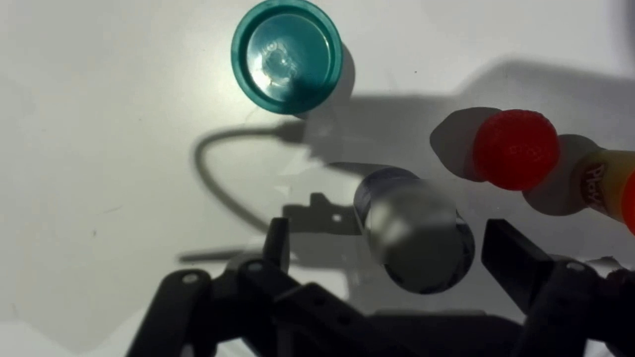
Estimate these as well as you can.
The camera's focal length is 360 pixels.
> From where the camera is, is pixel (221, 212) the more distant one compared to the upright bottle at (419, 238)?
Yes
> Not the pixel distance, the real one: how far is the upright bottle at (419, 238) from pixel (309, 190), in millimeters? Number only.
98
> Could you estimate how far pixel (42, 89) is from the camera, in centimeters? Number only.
21.9
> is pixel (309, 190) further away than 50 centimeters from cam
No
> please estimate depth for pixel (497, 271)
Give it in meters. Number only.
0.148
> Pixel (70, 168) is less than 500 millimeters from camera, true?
Yes
